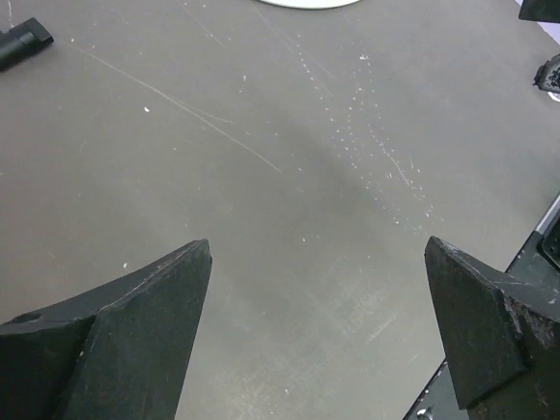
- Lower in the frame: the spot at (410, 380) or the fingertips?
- The spot at (410, 380).
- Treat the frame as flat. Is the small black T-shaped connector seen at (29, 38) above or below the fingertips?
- Above.
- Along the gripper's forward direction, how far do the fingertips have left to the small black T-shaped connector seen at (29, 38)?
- 10.3 inches.
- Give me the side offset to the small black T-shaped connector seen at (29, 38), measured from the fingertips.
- Left by 10.8 inches.
